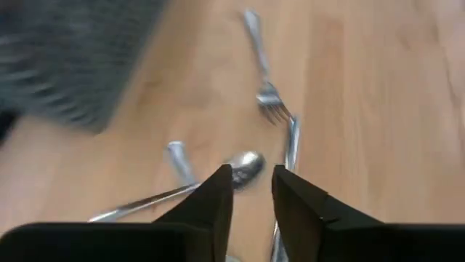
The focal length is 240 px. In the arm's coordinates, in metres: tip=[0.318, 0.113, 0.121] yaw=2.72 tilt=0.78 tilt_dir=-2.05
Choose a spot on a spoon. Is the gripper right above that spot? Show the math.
Spoon: pixel (245, 162)
Where the gripper would land: (238, 209)
Error right in the picture ~ 0.008 m
Error up in the picture ~ 0.046 m
Picture right, in the arm's axes = (cos(yaw), sin(yaw)) = (cos(2.72), sin(2.72)) = (-0.912, 0.409)
Picture up, in the arm's axes = (-sin(yaw), cos(yaw)) = (-0.409, -0.912)
Move = error right * picture right + error up * picture up = 0.008 * (-0.912, 0.409) + 0.046 * (-0.409, -0.912) = (-0.026, -0.039) m
Target = tip + move = (0.318, 0.113) + (-0.026, -0.039) = (0.292, 0.074) m
Distance to move = sqrt((-0.026)**2 + (-0.039)**2) = 0.047 m
Lined up (within 0.02 m)? 0.047 >= 0.02, so no
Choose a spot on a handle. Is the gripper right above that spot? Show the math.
Handle: pixel (179, 161)
Where the gripper would land: (238, 209)
Error right in the picture ~ -0.060 m
Error up in the picture ~ 0.046 m
Picture right, in the arm's axes = (cos(yaw), sin(yaw)) = (cos(2.72), sin(2.72)) = (-0.912, 0.409)
Picture up, in the arm's axes = (-sin(yaw), cos(yaw)) = (-0.409, -0.912)
Move = error right * picture right + error up * picture up = -0.060 * (-0.912, 0.409) + 0.046 * (-0.409, -0.912) = (0.036, -0.066) m
Target = tip + move = (0.318, 0.113) + (0.036, -0.066) = (0.354, 0.047) m
Distance to move = sqrt(0.036**2 + (-0.066)**2) = 0.075 m
Lined up (within 0.02 m)? 0.075 >= 0.02, so no
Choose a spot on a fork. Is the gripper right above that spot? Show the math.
Fork: pixel (273, 109)
Where the gripper would land: (238, 209)
Error right in the picture ~ 0.041 m
Error up in the picture ~ 0.109 m
Picture right, in the arm's axes = (cos(yaw), sin(yaw)) = (cos(2.72), sin(2.72)) = (-0.912, 0.409)
Picture up, in the arm's axes = (-sin(yaw), cos(yaw)) = (-0.409, -0.912)
Move = error right * picture right + error up * picture up = 0.041 * (-0.912, 0.409) + 0.109 * (-0.409, -0.912) = (-0.082, -0.083) m
Target = tip + move = (0.318, 0.113) + (-0.082, -0.083) = (0.236, 0.030) m
Distance to move = sqrt((-0.082)**2 + (-0.083)**2) = 0.117 m
Lined up (within 0.02 m)? 0.117 >= 0.02, so no
